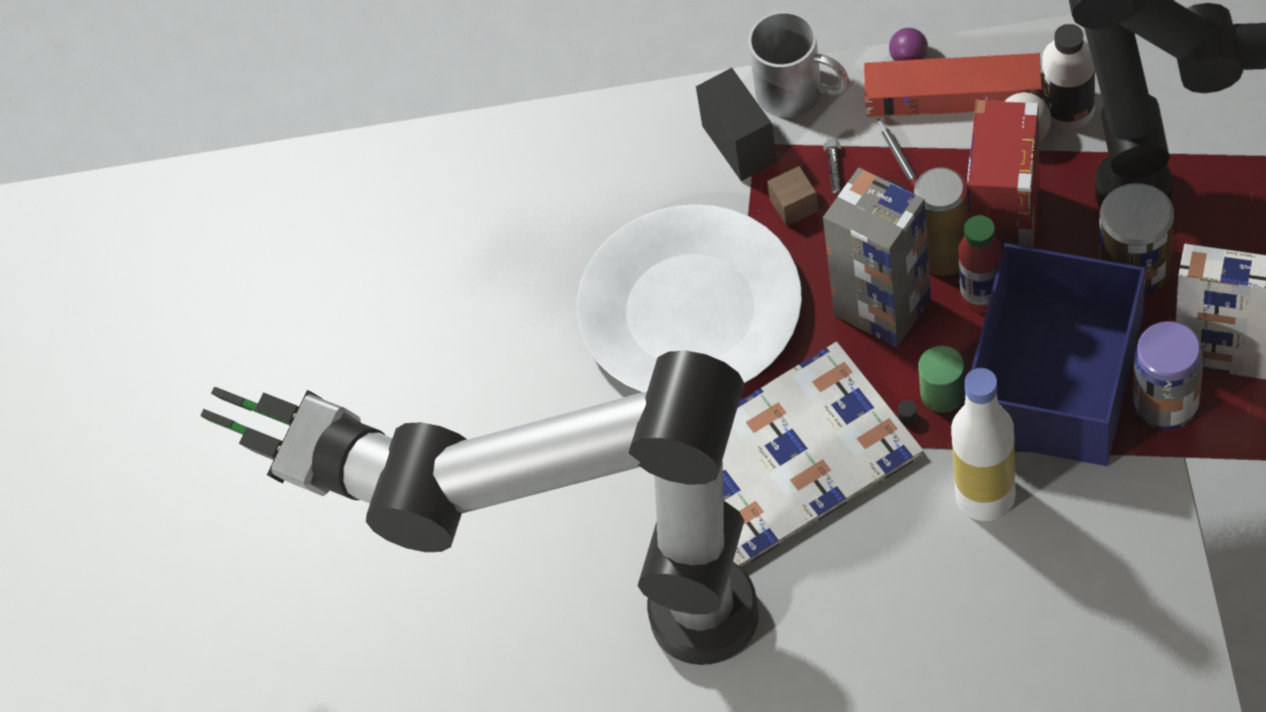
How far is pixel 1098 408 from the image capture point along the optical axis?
3.437 metres

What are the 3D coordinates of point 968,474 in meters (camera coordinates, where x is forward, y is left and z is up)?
(3.316, -0.328, -0.116)

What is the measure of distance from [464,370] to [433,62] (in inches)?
50.54

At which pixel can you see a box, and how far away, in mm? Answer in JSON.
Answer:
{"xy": [948, 83], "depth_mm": 3614}

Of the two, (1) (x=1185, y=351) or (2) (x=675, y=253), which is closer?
(1) (x=1185, y=351)

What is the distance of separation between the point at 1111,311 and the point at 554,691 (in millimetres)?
699

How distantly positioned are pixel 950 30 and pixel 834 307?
1.260 meters

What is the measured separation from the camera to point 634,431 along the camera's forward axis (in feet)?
9.809

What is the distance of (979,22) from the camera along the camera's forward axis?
184.49 inches

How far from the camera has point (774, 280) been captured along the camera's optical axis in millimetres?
3542

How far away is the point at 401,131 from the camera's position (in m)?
3.706

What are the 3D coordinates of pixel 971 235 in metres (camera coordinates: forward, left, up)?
(3.407, -0.340, 0.121)

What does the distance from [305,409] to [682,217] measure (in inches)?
23.21

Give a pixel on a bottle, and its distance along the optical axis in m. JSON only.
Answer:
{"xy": [983, 451], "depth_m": 3.269}

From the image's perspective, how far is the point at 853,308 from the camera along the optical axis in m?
3.488

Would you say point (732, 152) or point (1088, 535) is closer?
point (1088, 535)

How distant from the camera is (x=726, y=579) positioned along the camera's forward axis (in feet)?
10.596

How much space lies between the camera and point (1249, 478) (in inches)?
168.97
